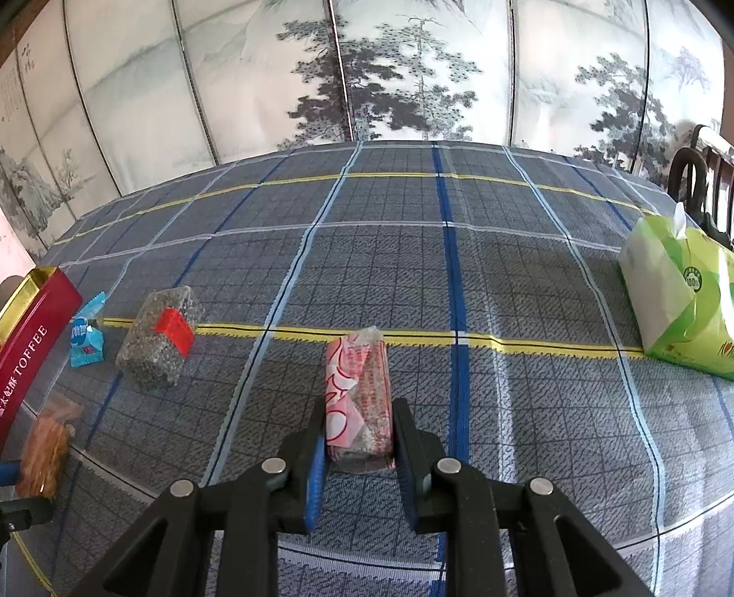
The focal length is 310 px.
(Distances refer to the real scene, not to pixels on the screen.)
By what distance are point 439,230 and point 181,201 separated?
350 mm

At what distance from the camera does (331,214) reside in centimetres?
25.7

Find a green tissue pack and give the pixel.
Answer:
(689, 300)

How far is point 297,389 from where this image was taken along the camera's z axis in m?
0.138

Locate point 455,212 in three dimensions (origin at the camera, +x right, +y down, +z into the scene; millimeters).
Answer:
(73, -72, 241)

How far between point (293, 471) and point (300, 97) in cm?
93.2

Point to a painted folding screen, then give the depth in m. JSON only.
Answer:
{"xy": [365, 66], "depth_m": 0.657}

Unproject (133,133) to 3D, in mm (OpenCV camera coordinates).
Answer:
(-849, -640, 766)

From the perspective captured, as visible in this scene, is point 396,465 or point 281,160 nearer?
point 396,465

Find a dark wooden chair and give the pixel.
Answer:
(714,181)

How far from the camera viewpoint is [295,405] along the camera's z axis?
0.433ft

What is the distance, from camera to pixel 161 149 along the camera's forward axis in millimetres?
842

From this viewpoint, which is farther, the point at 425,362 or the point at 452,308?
the point at 452,308

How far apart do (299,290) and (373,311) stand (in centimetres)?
5.2

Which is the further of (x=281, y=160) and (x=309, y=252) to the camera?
(x=281, y=160)

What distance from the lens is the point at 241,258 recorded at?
0.224 m

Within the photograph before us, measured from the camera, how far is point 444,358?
144 mm

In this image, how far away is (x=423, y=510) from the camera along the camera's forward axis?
0.198 feet

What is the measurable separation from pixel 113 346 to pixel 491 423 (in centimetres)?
25.4

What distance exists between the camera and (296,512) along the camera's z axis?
0.059m
